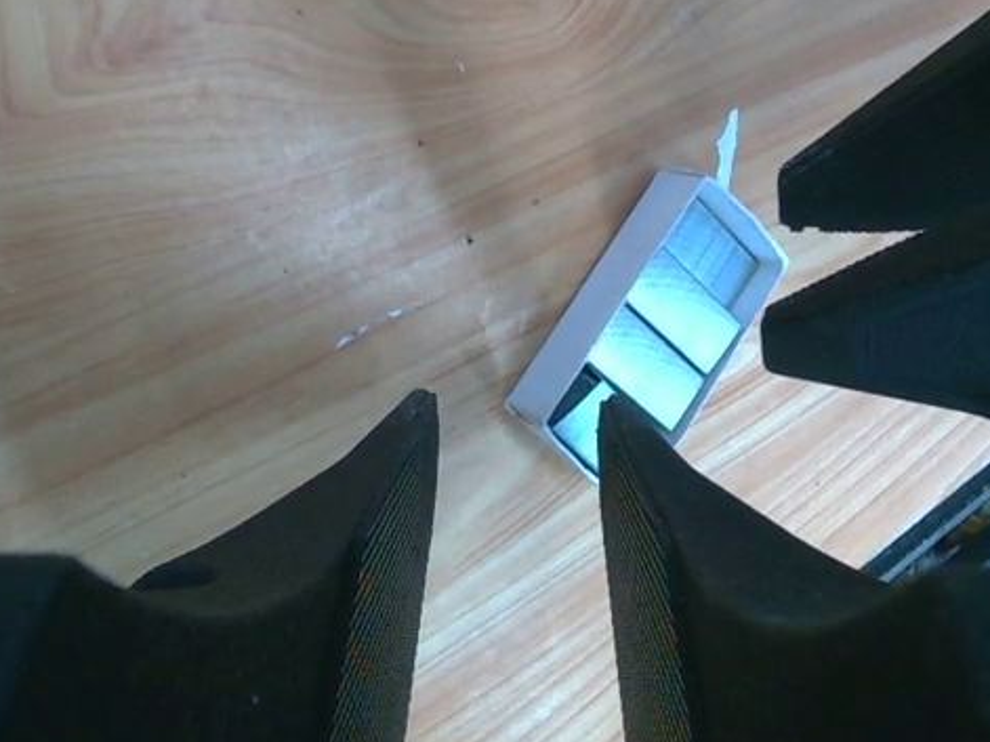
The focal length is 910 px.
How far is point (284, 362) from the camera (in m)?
0.147
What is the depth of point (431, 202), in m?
0.155
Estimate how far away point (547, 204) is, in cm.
16.6
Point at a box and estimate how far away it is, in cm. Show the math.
Location: (690, 268)
Edge pixels: (568, 457), (739, 200)
Size in the image = √((739 − 568)² + (457 − 200)²) = 309 px
Actual size ≈ 5.8 cm
Distance from the camera = focal length × actual size / size in the image = 910 × 5.8 / 309 = 17.1 cm
